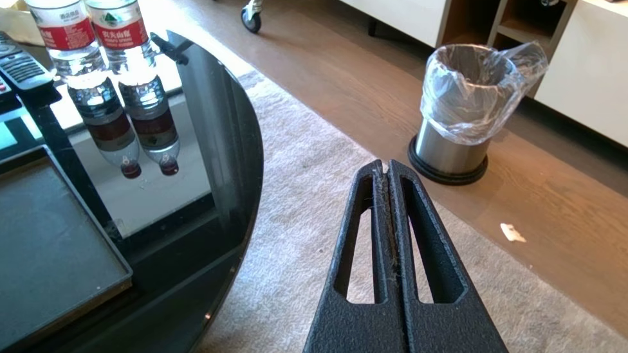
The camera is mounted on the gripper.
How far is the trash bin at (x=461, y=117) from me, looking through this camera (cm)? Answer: 95.3 centimeters
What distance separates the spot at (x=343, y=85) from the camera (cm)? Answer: 146.2 centimeters
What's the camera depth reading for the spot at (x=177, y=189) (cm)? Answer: 48.3 centimeters
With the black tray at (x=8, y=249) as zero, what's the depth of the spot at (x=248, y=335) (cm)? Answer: 41.1 centimeters
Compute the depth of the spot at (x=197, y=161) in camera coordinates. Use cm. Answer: 51.8 centimeters
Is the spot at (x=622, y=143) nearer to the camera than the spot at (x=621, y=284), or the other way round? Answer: the spot at (x=621, y=284)
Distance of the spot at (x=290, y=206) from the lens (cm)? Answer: 105.1 centimeters
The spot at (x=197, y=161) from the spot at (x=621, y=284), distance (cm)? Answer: 95.5 centimeters
